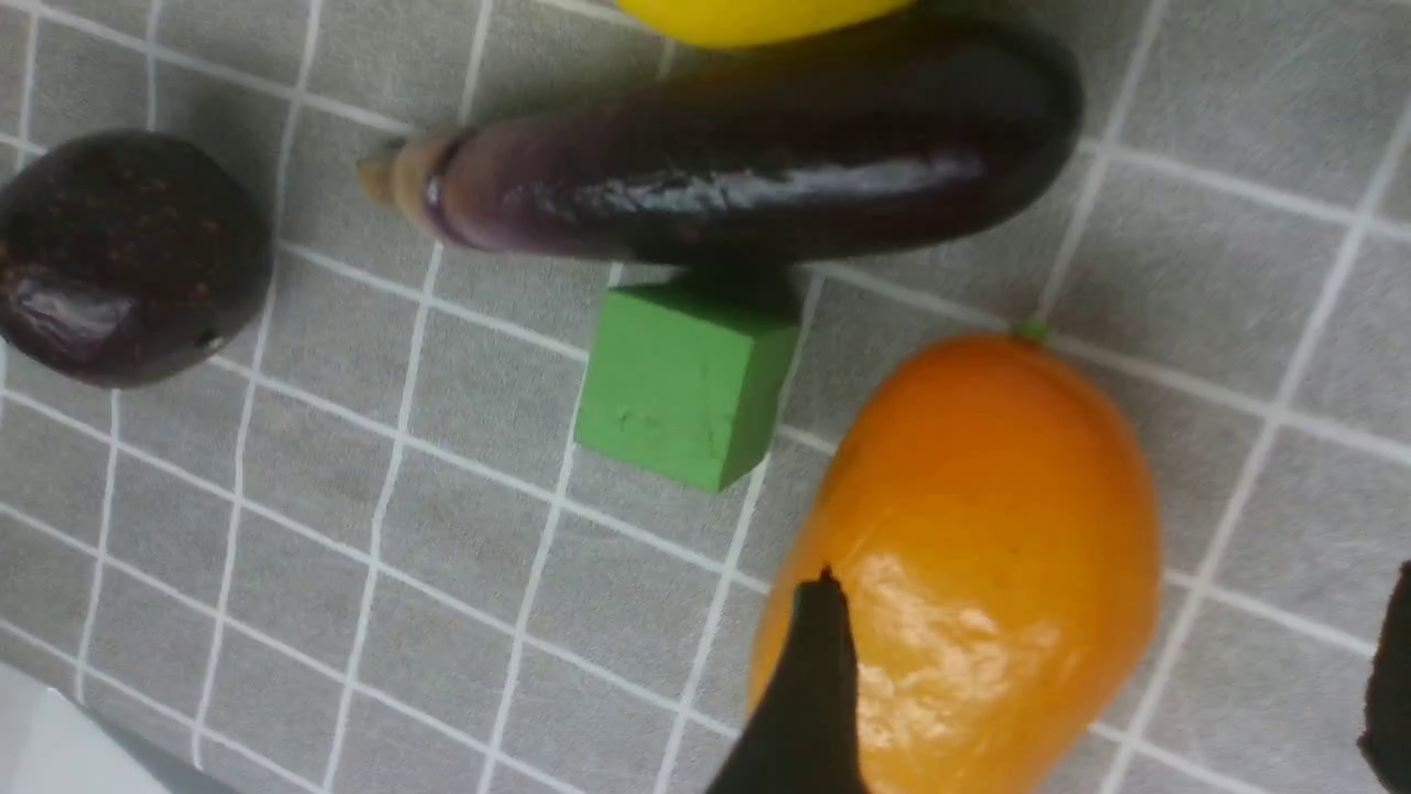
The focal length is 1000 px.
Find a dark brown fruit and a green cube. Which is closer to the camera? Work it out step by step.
Dark brown fruit: pixel (135, 229), depth ~ 22.7 cm
Green cube: pixel (692, 351), depth ~ 20.2 cm
Depths: 20.2 < 22.7
Closer to the camera: green cube
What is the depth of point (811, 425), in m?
0.233
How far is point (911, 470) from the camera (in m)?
0.175
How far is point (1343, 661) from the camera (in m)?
0.200
